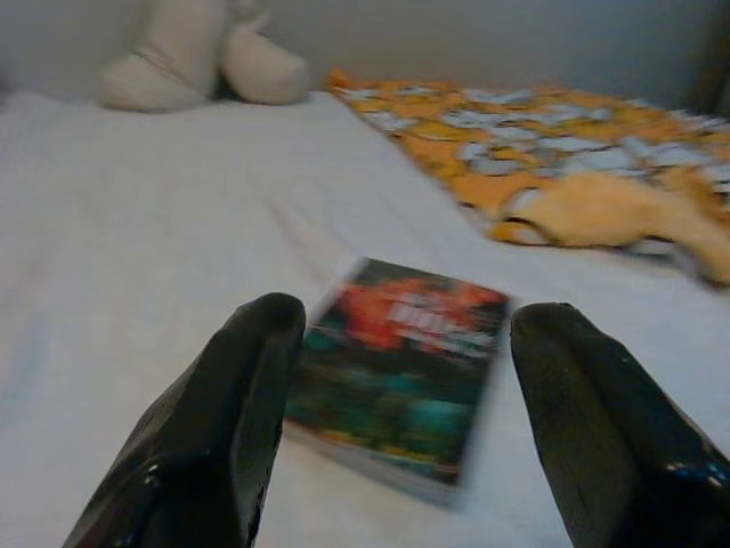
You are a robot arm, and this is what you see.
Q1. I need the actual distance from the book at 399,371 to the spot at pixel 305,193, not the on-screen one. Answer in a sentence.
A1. The spot at pixel 305,193 lies at a distance from the book at 399,371 of about 36.0 cm.

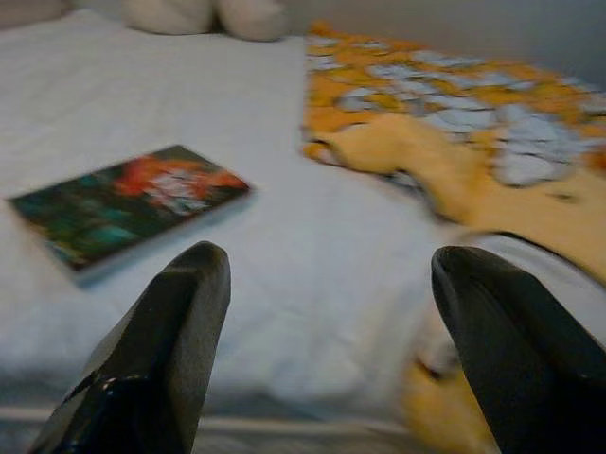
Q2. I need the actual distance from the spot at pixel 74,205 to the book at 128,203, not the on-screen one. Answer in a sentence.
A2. The book at 128,203 lies at a distance from the spot at pixel 74,205 of about 4.9 cm.

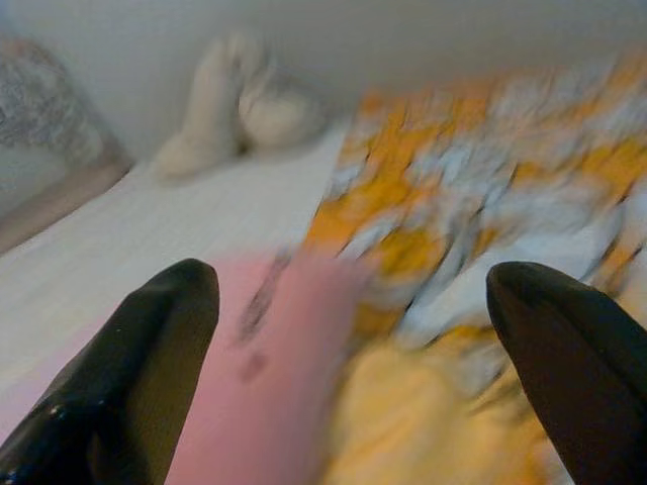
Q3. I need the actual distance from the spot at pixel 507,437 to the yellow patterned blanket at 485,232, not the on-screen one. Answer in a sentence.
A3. The yellow patterned blanket at 485,232 lies at a distance from the spot at pixel 507,437 of about 26.9 cm.

